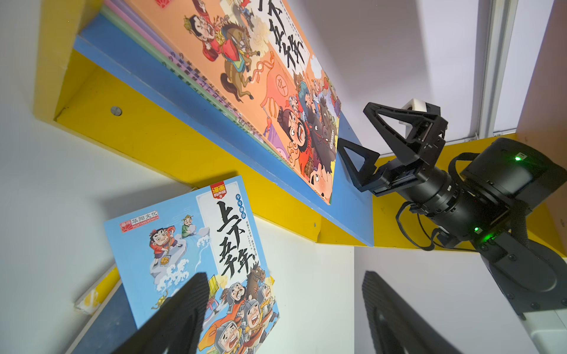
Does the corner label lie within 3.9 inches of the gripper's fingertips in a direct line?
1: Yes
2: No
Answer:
2
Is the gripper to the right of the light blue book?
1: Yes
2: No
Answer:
1
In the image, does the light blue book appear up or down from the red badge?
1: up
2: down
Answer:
2
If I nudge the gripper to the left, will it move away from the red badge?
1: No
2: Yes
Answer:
1
